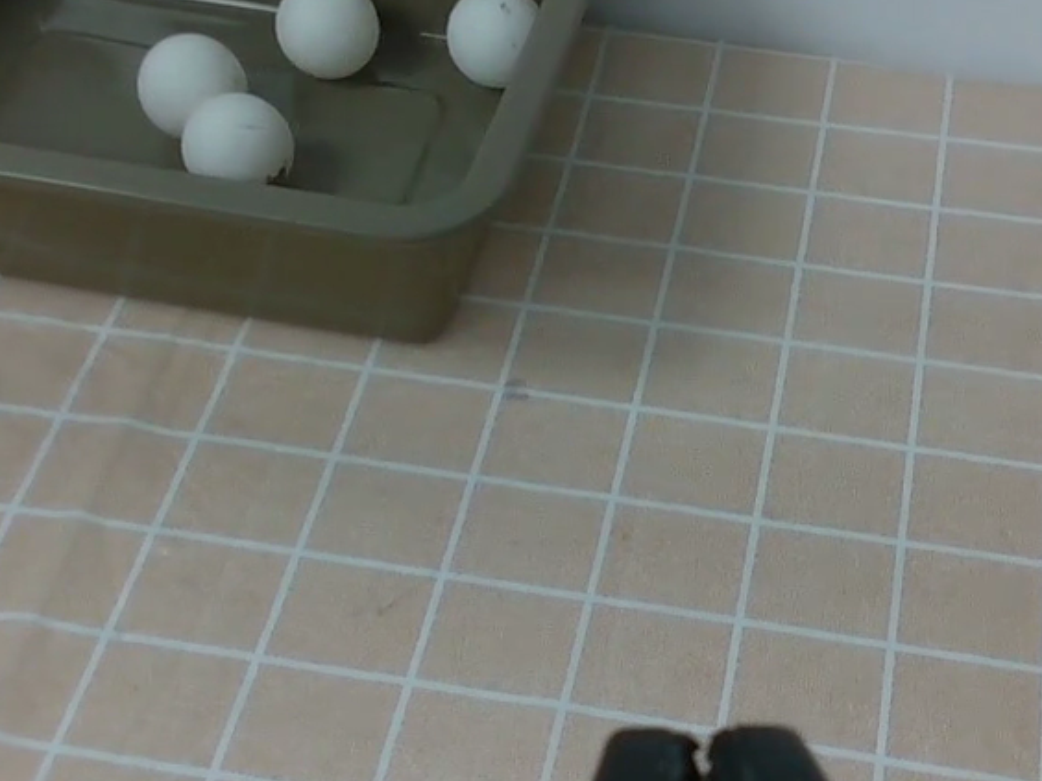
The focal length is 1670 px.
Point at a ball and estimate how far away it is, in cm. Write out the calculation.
Pixel: (327, 24)
Opposite edges: (276, 26), (379, 26)
Span in the image = 379 - 276 = 103 px
True span: about 4.0 cm
Distance from the camera = focal length * true span / span in the image = 1670 * 4.0 / 103 = 64.9 cm
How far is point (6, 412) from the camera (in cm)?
57.1
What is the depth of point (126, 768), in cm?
48.9
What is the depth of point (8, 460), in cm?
55.9
